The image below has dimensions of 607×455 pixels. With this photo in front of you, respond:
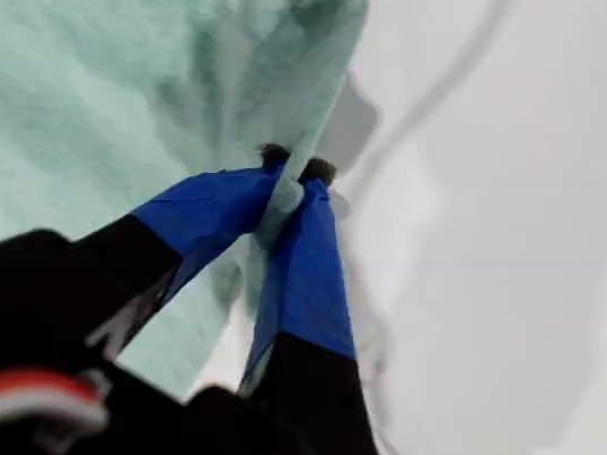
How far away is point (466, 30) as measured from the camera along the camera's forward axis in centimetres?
19.6

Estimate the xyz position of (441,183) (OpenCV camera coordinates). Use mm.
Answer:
(54, -17, 222)

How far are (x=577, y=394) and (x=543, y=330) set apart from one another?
0.115ft

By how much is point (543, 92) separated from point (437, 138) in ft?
0.127

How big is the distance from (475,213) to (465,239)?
0.49 inches

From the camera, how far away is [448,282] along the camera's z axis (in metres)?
0.241

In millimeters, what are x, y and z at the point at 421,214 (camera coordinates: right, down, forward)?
(48, -5, 230)

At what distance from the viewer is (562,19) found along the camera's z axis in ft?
0.619

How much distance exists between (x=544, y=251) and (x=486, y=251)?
0.070 feet

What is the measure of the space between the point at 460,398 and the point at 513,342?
39mm

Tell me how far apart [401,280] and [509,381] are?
67 mm

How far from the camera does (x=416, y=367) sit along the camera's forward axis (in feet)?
0.866

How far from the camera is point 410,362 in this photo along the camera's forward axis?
0.864ft

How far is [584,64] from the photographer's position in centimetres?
19.2

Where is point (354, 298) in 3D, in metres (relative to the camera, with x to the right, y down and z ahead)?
(0.023, 0.032, 0.252)

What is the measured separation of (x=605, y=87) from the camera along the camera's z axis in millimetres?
194

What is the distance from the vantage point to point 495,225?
0.224 metres

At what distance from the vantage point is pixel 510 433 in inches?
10.46
